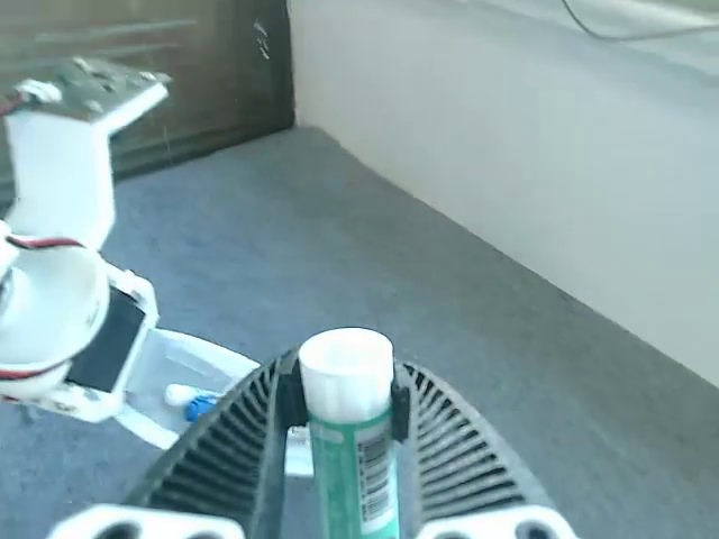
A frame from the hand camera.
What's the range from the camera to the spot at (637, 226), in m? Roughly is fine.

0.44 m

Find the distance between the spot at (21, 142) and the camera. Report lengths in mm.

156 mm

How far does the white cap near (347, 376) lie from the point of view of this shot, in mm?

108 mm

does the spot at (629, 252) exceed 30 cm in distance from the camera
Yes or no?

yes

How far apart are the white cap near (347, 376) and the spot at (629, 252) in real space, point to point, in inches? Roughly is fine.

17 in

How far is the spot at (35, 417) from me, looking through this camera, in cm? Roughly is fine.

39 cm

